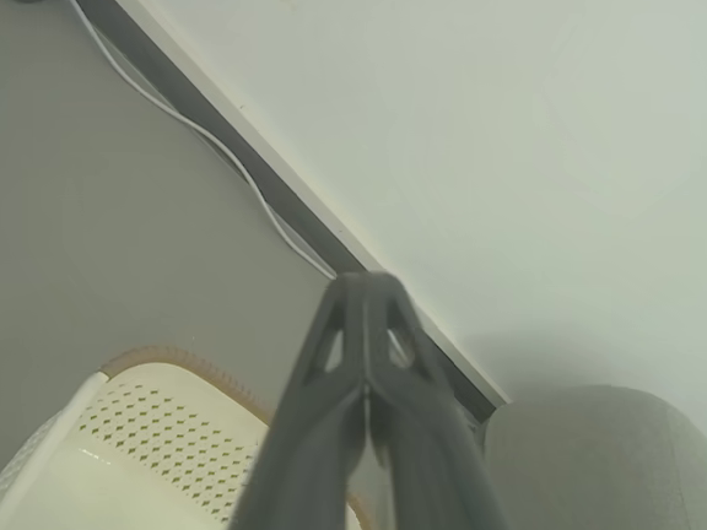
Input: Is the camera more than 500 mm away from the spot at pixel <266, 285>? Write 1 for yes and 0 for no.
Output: 1
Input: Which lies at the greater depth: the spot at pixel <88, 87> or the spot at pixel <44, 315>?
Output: The spot at pixel <88, 87>
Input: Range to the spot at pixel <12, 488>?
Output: 327 mm
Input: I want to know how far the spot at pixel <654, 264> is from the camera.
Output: 766 mm
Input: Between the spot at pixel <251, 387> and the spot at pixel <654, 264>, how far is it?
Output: 534 mm
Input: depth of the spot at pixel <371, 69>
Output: 702 mm
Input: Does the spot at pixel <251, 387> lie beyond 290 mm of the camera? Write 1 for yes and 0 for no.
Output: 1
